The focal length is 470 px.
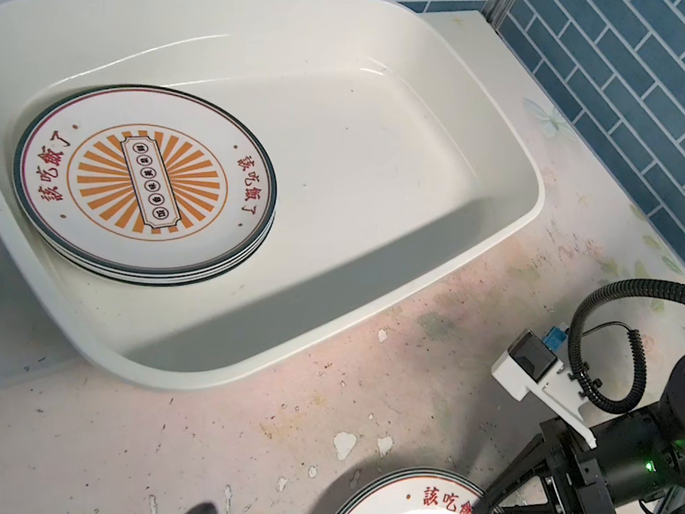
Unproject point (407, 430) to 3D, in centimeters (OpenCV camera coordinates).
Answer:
(6.1, 14.4, 41.2)

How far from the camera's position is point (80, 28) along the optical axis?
0.435 metres

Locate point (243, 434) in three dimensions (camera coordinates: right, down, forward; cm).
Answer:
(-6.9, 12.5, 38.2)

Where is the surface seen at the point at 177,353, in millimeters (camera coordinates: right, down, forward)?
(-118, 68, 395)

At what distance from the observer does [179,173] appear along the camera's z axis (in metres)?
0.442

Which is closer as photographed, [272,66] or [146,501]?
[146,501]

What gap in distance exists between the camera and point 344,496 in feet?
1.236

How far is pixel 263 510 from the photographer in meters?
0.360

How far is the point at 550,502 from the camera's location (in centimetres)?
32.6

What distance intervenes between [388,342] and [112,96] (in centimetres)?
31.1

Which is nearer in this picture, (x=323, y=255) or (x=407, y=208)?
(x=323, y=255)

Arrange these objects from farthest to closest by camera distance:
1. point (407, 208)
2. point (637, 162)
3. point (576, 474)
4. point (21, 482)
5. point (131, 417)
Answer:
point (637, 162) > point (407, 208) > point (131, 417) > point (21, 482) > point (576, 474)

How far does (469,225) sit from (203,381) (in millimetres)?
352

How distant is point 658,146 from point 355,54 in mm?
538

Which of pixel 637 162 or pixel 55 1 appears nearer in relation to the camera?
pixel 55 1

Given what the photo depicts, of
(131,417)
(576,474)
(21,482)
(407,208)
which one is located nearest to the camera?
(576,474)

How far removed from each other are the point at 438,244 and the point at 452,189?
8.6 centimetres

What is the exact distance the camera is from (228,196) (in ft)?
1.457

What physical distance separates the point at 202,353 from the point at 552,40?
0.784 meters

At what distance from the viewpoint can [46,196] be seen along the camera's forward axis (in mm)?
398

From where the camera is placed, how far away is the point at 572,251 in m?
0.594

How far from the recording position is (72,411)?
1.196 ft

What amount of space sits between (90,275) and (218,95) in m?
0.216
